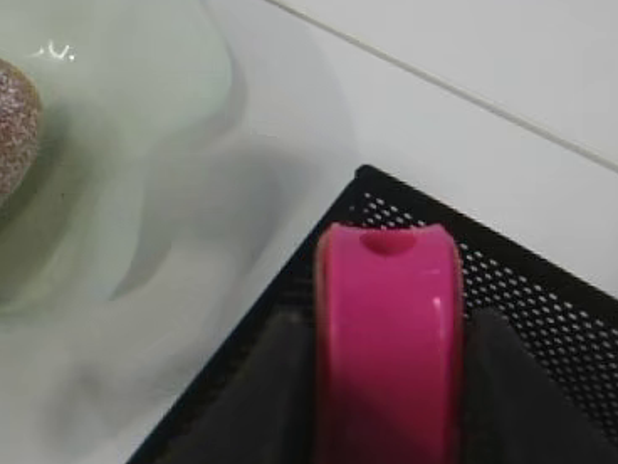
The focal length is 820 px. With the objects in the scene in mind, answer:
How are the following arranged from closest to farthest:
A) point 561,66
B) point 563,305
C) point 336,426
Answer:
1. point 336,426
2. point 563,305
3. point 561,66

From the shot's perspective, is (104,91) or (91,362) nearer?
(91,362)

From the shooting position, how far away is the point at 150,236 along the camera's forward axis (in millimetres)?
278

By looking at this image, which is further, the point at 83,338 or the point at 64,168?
the point at 64,168

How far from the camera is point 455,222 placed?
152 millimetres

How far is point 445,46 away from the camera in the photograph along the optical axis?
325mm

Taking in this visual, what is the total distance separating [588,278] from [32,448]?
0.576 ft

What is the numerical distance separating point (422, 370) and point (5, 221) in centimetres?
20.3

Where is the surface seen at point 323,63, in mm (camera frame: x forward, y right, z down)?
(320, 5, -66)

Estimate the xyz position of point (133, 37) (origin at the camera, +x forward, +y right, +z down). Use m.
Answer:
(0.281, -0.059, -0.065)

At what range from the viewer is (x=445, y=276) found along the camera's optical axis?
0.11m

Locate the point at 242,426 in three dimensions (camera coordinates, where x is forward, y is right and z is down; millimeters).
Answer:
(89, -7, 20)

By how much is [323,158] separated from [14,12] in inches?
5.04

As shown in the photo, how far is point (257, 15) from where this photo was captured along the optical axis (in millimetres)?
333

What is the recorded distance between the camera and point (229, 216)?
283 mm

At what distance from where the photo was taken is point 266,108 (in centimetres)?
30.7

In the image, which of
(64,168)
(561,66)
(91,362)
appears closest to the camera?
(91,362)

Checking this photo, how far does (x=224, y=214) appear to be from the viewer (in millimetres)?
283

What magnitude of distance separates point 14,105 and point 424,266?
7.11 inches

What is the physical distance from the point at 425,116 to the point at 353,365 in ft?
0.69

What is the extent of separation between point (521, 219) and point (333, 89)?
0.09 m

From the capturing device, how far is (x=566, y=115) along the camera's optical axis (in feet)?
1.01

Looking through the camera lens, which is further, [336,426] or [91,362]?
[91,362]
